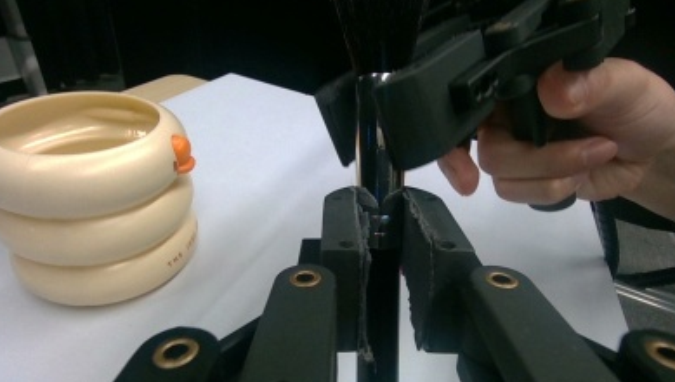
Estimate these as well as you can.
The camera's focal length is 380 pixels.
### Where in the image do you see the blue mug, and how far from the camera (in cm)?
I can't find the blue mug in this picture.

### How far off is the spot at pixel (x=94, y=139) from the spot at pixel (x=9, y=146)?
4.9 cm.

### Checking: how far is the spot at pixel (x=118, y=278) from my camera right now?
21.3 cm.

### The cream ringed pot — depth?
18.2 cm.

